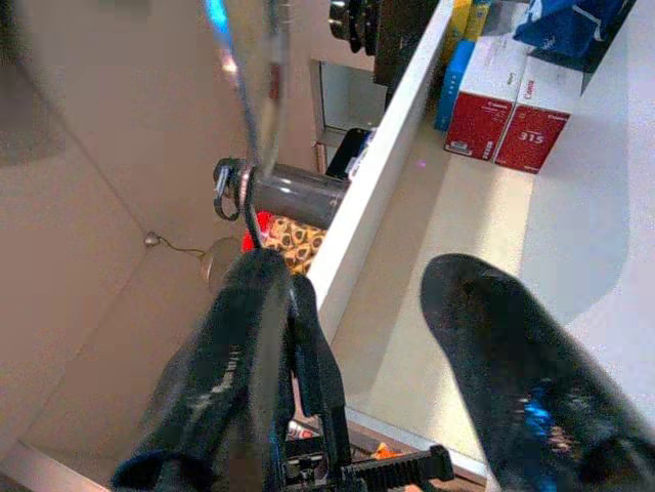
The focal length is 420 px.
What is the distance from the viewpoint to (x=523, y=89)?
740 mm

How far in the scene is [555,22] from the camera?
2.253ft

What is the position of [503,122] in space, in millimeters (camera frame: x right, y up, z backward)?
(327, 222, -770)

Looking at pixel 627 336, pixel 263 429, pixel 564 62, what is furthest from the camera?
pixel 564 62

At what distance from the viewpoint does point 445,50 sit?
0.85 meters

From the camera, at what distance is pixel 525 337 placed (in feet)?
0.22

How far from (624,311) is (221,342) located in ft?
1.26

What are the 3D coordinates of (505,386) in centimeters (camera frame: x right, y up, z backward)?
(2.8, -2.3, -6.6)

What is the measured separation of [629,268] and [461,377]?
362 mm

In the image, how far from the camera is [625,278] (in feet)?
1.16

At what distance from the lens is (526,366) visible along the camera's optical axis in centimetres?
6.5

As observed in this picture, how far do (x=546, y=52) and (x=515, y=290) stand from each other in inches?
34.50

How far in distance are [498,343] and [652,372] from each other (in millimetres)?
296

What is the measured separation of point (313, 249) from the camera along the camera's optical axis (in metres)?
0.68

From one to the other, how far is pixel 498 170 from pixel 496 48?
0.24m

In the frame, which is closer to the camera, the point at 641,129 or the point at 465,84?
the point at 641,129

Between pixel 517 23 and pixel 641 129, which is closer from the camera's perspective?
pixel 641 129

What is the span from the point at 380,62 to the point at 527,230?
0.52 m

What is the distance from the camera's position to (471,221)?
807 mm

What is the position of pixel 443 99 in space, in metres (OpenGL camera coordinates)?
(0.230, 0.282, -0.821)

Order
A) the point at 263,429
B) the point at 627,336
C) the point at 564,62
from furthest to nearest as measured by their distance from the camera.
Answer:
the point at 564,62 > the point at 627,336 > the point at 263,429

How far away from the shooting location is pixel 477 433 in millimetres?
71

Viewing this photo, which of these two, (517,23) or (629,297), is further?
(517,23)
